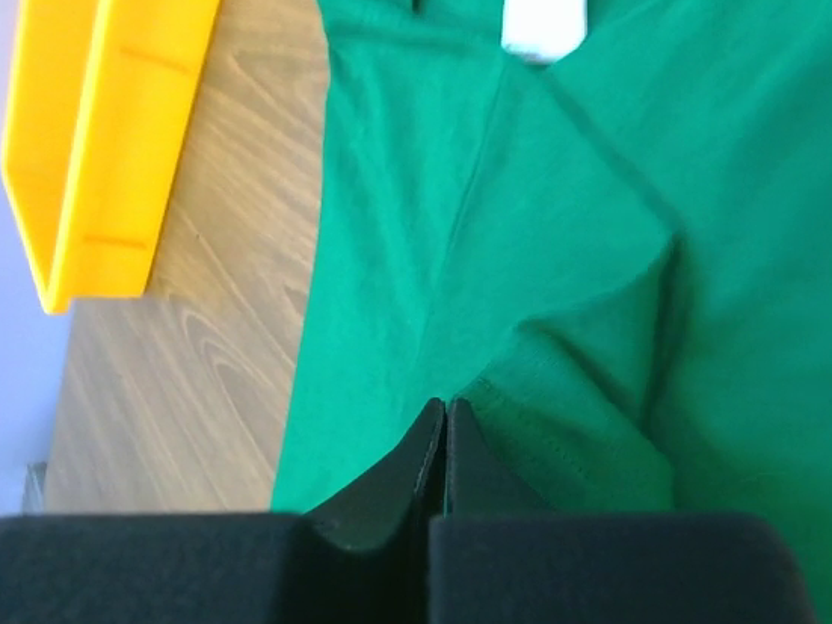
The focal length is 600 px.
<question>Determine whether the small white neck label lies to the right or left of the gripper in image coordinates.</question>
<answer>Right.</answer>
<question>Is the green fabric at [663, 247] beyond a 20 centimetres straight-line reach from the fingertips of the gripper?</question>
<answer>No.</answer>
<question>Would a 6 centimetres advance of the gripper push its fingertips past the spot where they're even with the small white neck label?</question>
<answer>No.</answer>
